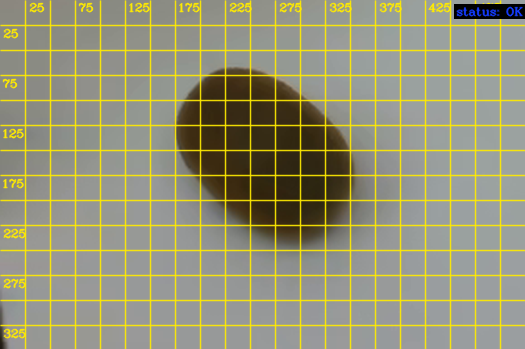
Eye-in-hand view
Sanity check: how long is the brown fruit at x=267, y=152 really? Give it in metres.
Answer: around 0.082 m
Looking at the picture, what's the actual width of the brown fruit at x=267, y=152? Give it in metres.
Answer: around 0.054 m
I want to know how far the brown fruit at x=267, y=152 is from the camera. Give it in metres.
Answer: around 0.425 m
